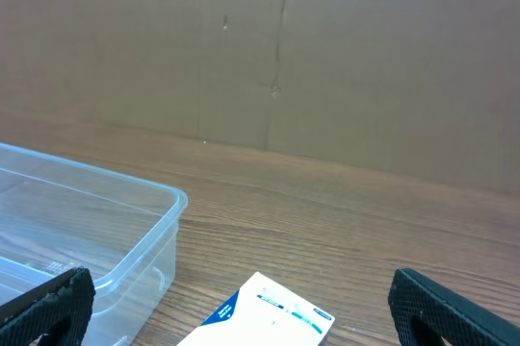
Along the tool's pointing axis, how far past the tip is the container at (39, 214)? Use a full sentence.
Depth-wise, along the approach, the container at (39, 214) lies in front of the fingers by 252 millimetres.
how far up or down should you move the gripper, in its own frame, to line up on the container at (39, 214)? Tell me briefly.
You'd move 136 millimetres down.
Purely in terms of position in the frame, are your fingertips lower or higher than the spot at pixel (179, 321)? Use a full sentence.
In the frame, the fingertips appear higher than the spot at pixel (179, 321).
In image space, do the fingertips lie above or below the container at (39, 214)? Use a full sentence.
The fingertips appear below the container at (39, 214) in the photo.
